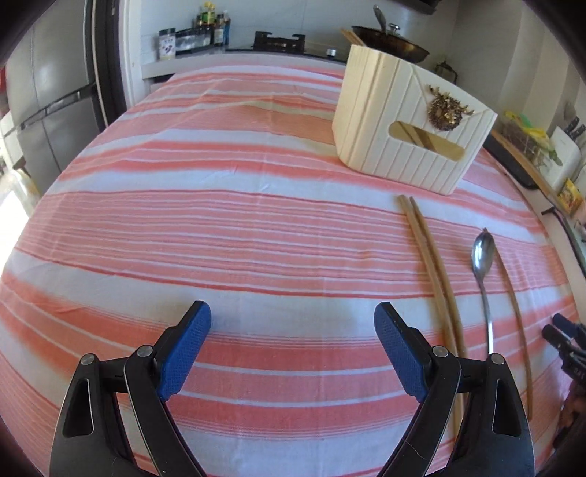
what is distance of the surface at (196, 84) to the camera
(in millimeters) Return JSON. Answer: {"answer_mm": 370}
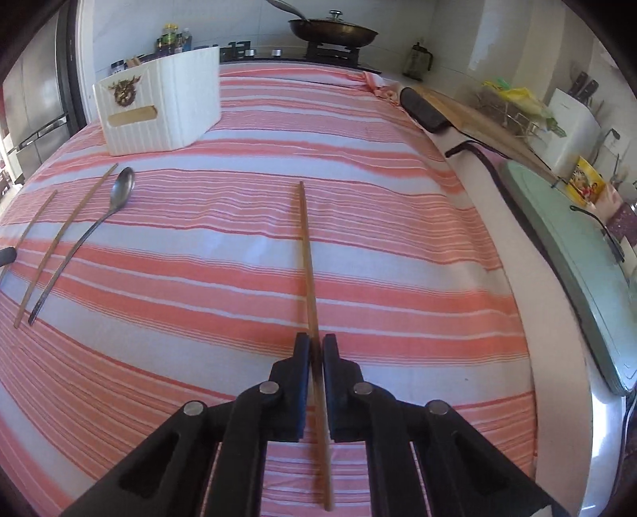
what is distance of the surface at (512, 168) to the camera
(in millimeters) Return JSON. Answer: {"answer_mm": 166}
